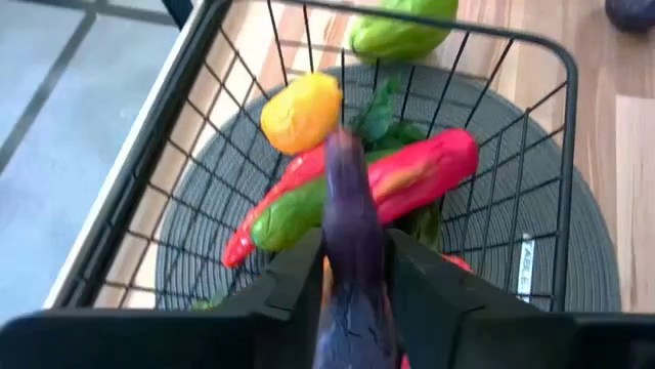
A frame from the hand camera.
(1) Left of the end effector or right of it, where's the red pepper seen at <305, 167>?
Solution: Left.
(2) find the forward offset of the red pepper seen at <305, 167> from the fingertips along the tool axis
Solution: Approximately 15.0 centimetres.
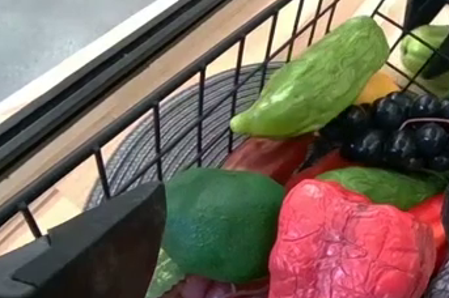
(3) Left of the end effector or right of it, where's the red pepper seen at <270, 157>?
Solution: Left.
(4) find the forward offset of the red pepper seen at <270, 157> from the fingertips along the tool axis
Solution: Approximately 13.2 centimetres.
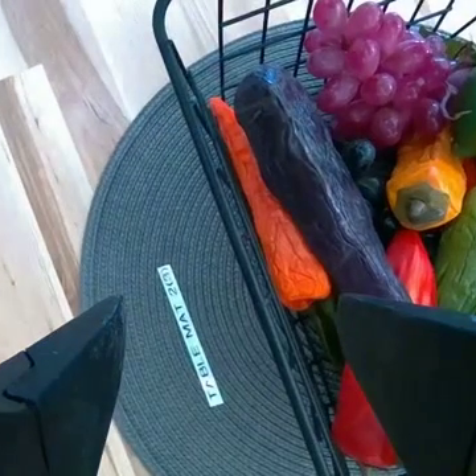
(5) Left of the end effector or right of it, where's the green cucumber seen at <475, 253>?
Solution: Right.
(6) find the forward offset of the green cucumber seen at <475, 253> from the fingertips along the tool axis
Solution: Approximately 10.6 centimetres.
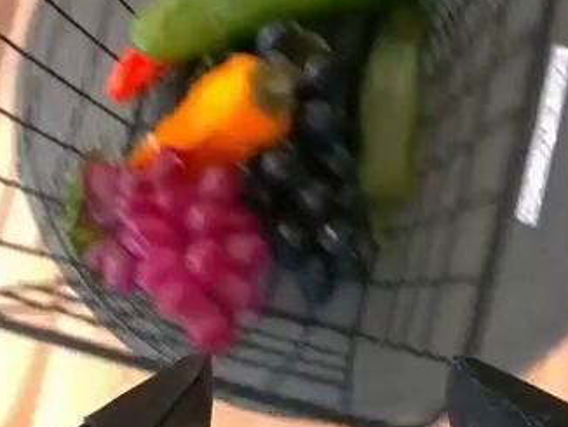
(7) Left of the end effector or right of it, where's the red pepper seen at <136, 72>?
Solution: Left.
(8) find the forward offset of the red pepper seen at <136, 72> from the fingertips along the tool axis
Solution: Approximately 22.3 centimetres.
